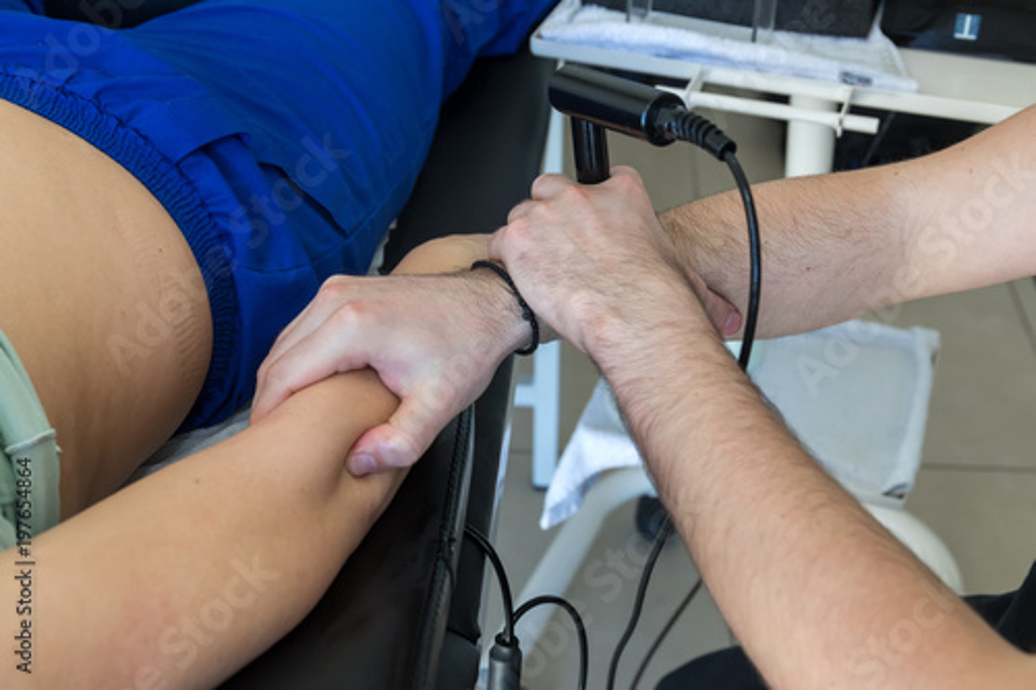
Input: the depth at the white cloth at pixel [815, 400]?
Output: 146.6 cm
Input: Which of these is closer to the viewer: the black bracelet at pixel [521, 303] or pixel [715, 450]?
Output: Pixel [715, 450]
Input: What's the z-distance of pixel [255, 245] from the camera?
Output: 101.7 cm
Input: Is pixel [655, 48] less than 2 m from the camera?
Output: Yes
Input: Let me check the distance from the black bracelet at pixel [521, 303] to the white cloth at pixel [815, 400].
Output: 56.4 cm
